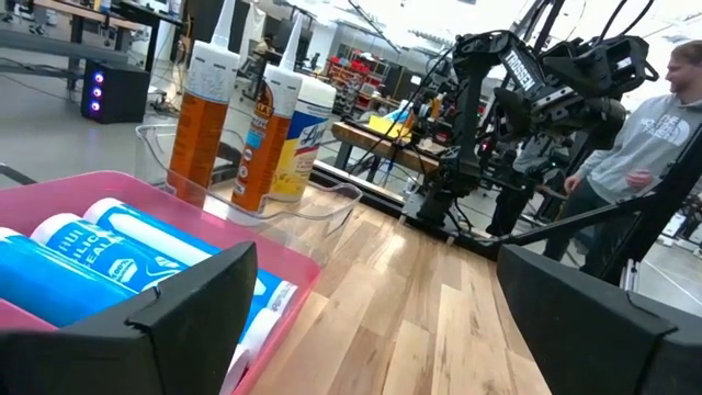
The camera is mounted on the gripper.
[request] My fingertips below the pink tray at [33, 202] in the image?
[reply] yes
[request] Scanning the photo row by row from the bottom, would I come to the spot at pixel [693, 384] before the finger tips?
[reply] yes
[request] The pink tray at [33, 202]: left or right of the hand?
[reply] left
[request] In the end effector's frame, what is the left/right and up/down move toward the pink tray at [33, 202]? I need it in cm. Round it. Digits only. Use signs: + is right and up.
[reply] [-29, -5]
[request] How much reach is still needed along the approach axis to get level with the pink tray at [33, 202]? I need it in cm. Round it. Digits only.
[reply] 19
